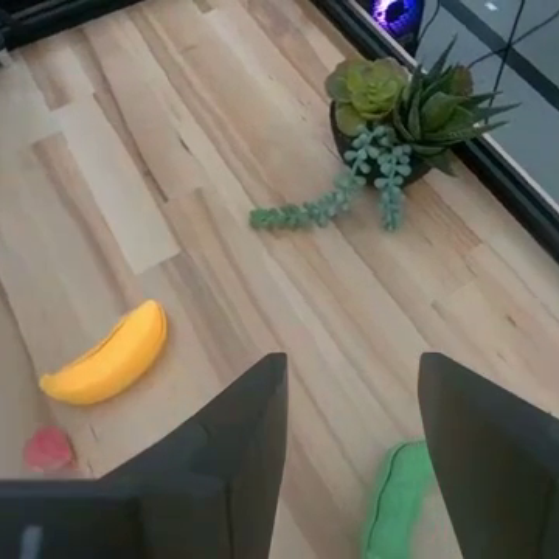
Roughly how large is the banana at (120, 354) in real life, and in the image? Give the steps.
True size ≈ 8.5 cm
Edge pixels: (59, 400), (165, 322)
Apparent size = √((165 − 59)² + (400 − 322)²) = 132 px
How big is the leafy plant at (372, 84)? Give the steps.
True size ≈ 5.8 cm
Edge pixels: (336, 106), (401, 67)
Apparent size = √((401 − 336)² + (106 − 67)²) = 76 px
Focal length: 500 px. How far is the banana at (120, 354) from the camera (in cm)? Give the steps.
Depth = focal length × true size / apparent size = 500 × 8.5 / 132 = 32.2 cm
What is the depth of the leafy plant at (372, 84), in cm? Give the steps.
Depth = focal length × true size / apparent size = 500 × 5.8 / 76 = 38.2 cm
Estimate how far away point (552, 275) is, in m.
0.400
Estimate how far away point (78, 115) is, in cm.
47.4
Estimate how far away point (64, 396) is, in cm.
33.3
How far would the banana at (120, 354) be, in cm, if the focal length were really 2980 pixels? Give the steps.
Depth = focal length × true size / apparent size = 2980 × 8.5 / 132 = 191.9 cm
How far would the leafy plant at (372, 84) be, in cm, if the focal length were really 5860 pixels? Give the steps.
Depth = focal length × true size / apparent size = 5860 × 5.8 / 76 = 447.2 cm
